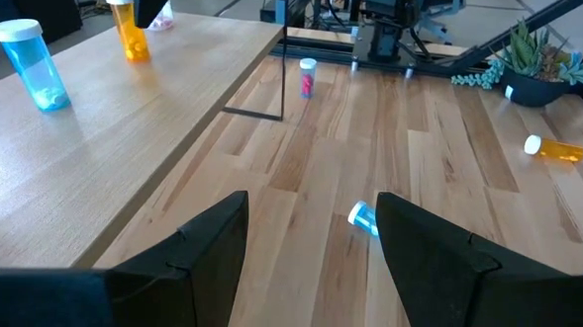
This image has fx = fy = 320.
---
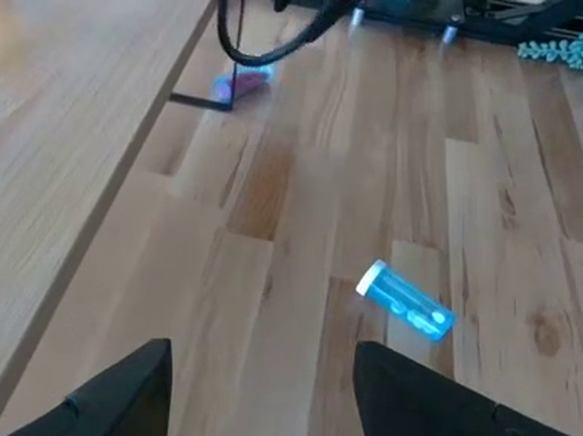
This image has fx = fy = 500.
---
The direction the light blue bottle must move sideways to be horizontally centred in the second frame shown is left.
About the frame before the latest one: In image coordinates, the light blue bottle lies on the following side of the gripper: left.
